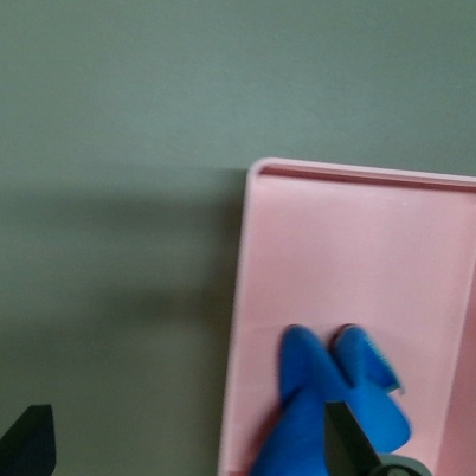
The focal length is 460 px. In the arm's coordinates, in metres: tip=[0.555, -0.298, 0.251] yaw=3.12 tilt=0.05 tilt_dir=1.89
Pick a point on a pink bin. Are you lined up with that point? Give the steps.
Pink bin: pixel (448, 264)
Spot straight below the gripper: (200, 260)
Error right in the picture ≈ 0.232 m
Error up in the picture ≈ -0.010 m
Picture right, in the arm's axes = (cos(yaw), sin(yaw)) = (cos(3.12), sin(3.12)) = (-1.000, 0.022)
Picture up, in the arm's axes = (-sin(yaw), cos(yaw)) = (-0.022, -1.000)
Move = error right * picture right + error up * picture up = 0.232 * (-1.000, 0.022) + (-0.010) * (-0.022, -1.000) = (-0.232, 0.015) m
Goal = tip + move = (0.555, -0.298) + (-0.232, 0.015) = (0.323, -0.283) m
Length of the move = sqrt((-0.232)^2 + 0.015^2) = 0.232 m
Lined up (within 0.02 m)? 0.232 >= 0.02, so no
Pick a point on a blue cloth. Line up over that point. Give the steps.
Blue cloth: pixel (353, 375)
Spot straight below the gripper: (200, 260)
Error right in the picture ≈ 0.122 m
Error up in the picture ≈ -0.084 m
Picture right, in the arm's axes = (cos(yaw), sin(yaw)) = (cos(3.12), sin(3.12)) = (-1.000, 0.022)
Picture up, in the arm's axes = (-sin(yaw), cos(yaw)) = (-0.022, -1.000)
Move = error right * picture right + error up * picture up = 0.122 * (-1.000, 0.022) + (-0.084) * (-0.022, -1.000) = (-0.120, 0.087) m
Goal = tip + move = (0.555, -0.298) + (-0.120, 0.087) = (0.435, -0.211) m
Length of the move = sqrt((-0.120)^2 + 0.087^2) = 0.148 m
Lined up before the move (within 0.02 m)? 0.148 >= 0.02, so no
